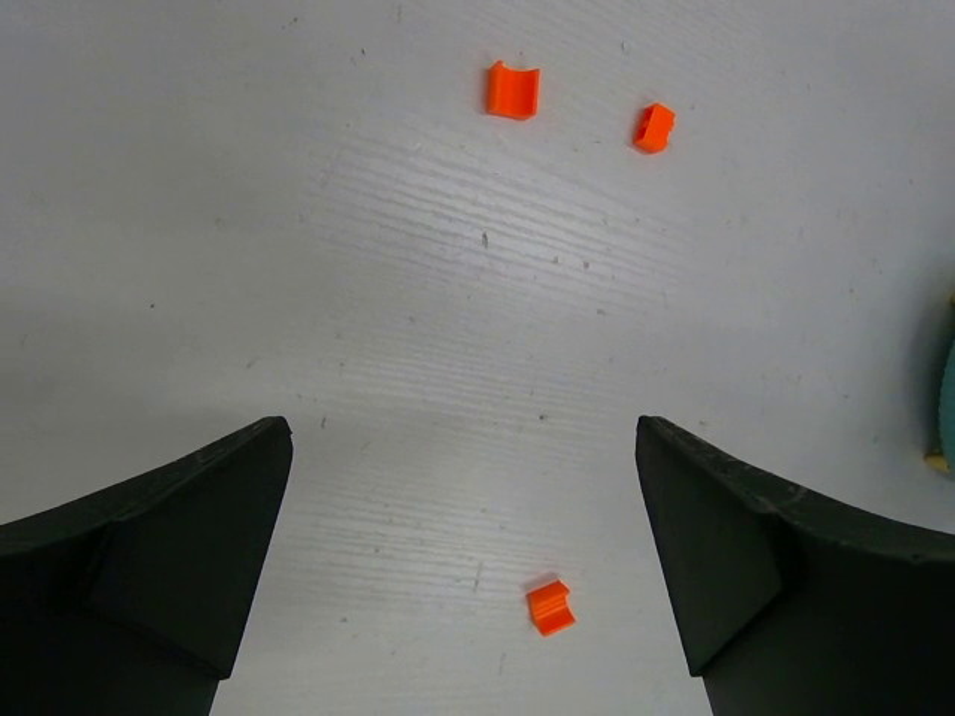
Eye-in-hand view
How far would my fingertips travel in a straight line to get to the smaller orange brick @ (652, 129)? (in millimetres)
152
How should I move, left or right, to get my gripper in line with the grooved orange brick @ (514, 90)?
right
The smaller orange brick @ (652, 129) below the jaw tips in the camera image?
no
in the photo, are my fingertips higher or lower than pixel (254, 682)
higher
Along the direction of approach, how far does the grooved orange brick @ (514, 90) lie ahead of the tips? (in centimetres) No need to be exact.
12
